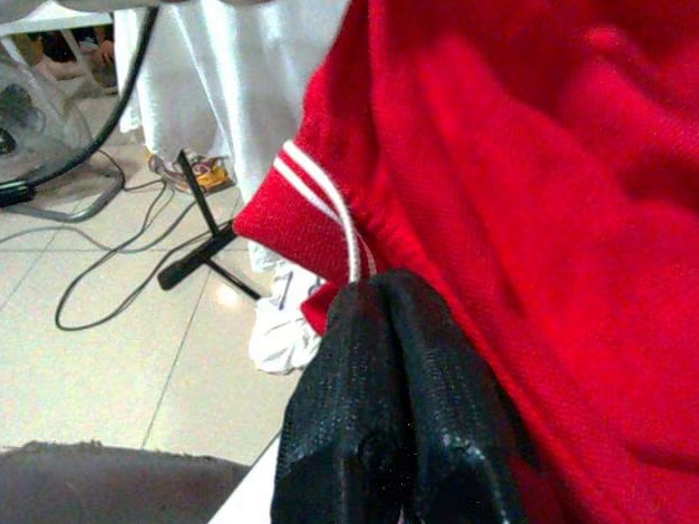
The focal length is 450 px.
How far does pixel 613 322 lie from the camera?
0.306 feet

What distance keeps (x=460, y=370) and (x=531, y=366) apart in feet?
0.091

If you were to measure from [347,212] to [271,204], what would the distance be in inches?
0.69

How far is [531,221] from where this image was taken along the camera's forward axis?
0.102m

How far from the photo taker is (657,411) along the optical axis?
0.274 feet

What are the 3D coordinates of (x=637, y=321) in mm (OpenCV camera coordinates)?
(60, 13, 93)

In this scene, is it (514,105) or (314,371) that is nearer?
(314,371)

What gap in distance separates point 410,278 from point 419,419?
0.031 meters

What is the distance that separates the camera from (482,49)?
0.109 m

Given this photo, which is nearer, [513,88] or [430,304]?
[430,304]

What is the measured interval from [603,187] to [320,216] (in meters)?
0.066

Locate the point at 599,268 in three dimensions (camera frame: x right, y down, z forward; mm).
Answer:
(56, 1, 99)

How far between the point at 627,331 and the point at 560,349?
0.015 m

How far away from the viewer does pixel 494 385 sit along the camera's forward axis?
0.226 feet

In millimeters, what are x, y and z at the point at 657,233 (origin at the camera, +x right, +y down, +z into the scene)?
(67, -6, 97)

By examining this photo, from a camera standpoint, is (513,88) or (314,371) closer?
(314,371)

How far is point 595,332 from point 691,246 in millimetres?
28

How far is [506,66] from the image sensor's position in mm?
109

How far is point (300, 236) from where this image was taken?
0.107 metres

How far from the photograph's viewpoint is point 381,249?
0.349 ft

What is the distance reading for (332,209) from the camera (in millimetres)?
106
